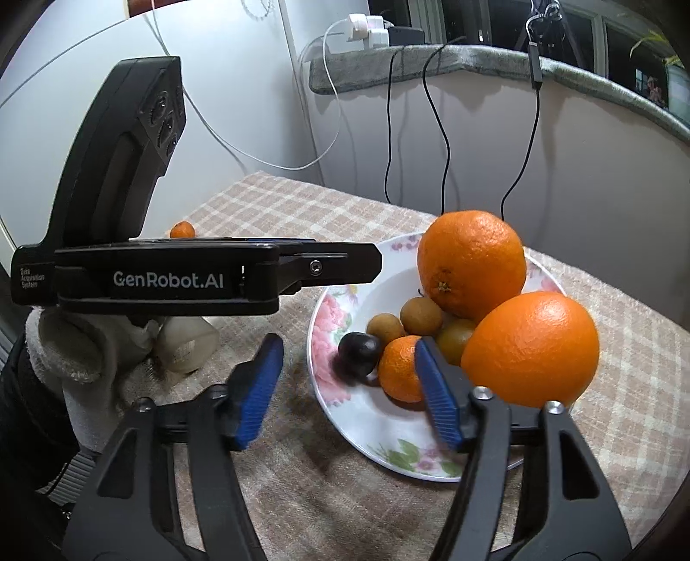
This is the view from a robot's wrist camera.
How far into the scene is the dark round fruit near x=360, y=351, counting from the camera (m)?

0.139 metres

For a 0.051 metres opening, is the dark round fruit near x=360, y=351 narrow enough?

yes

